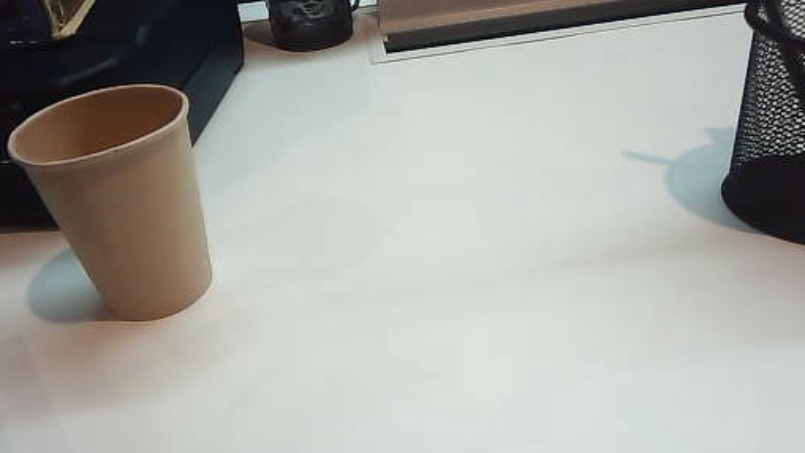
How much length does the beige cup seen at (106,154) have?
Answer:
Around 107 mm
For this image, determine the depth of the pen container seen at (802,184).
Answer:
Around 331 mm
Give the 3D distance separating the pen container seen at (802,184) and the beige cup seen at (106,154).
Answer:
Around 306 mm
